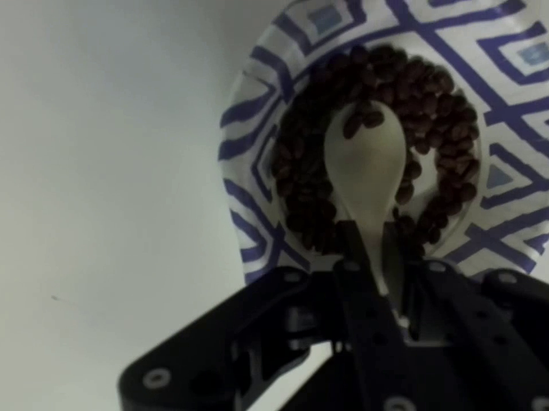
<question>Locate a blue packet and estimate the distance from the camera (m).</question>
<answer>I don't see a blue packet.</answer>
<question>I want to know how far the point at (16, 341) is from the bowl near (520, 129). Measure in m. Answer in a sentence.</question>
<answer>The distance is about 0.215 m.</answer>
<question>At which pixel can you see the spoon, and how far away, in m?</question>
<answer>(366, 165), 0.169 m</answer>
